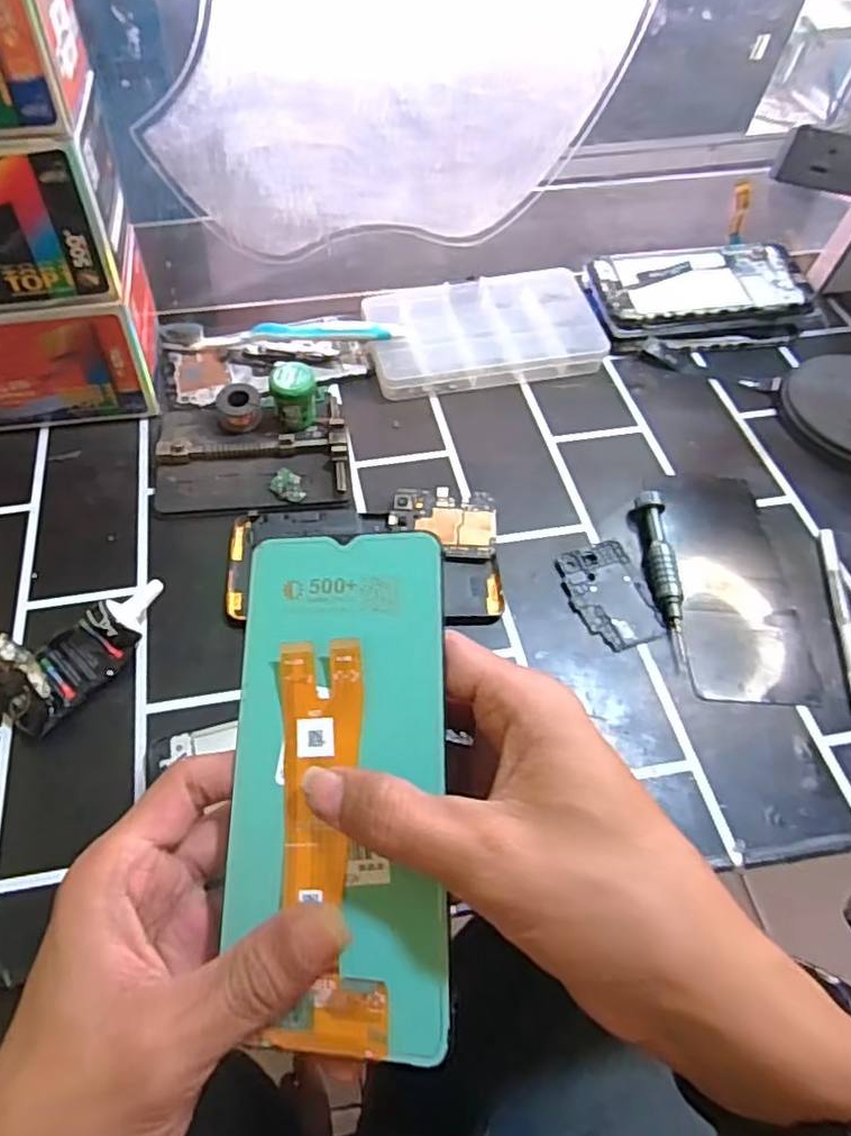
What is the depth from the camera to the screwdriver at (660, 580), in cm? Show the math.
Edges: (645, 491), (680, 666)
Actual span across the line of sight ≈ 10.7 cm
Span in pixels = √((680 - 645)² + (666 - 491)²) = 178 px
Focal length ≈ 700 px
Distance = focal length · actual span / span in pixels = 700 · 10.7 / 178 = 42.1 cm
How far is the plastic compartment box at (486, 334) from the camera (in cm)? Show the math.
Edges: (370, 351), (598, 318)
Actual span across the line of sight ≈ 18.0 cm
Span in pixels = √((598 - 370)² + (351 - 318)²) = 230 px
Distance = focal length · actual span / span in pixels = 700 · 18.0 / 230 = 54.8 cm
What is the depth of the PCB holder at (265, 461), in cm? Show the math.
Edges: (154, 459), (350, 449)
Actual span across the line of sight ≈ 13.4 cm
Span in pixels = √((350 - 154)² + (459 - 449)²) = 196 px
Distance = focal length · actual span / span in pixels = 700 · 13.4 / 196 = 47.9 cm
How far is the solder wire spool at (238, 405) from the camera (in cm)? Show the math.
Edges: (238, 383), (238, 434)
Actual span across the line of sight ≈ 3.6 cm
Span in pixels = 434 - 383 = 51 px
Distance = focal length · actual span / span in pixels = 700 · 3.6 / 51 = 49.4 cm
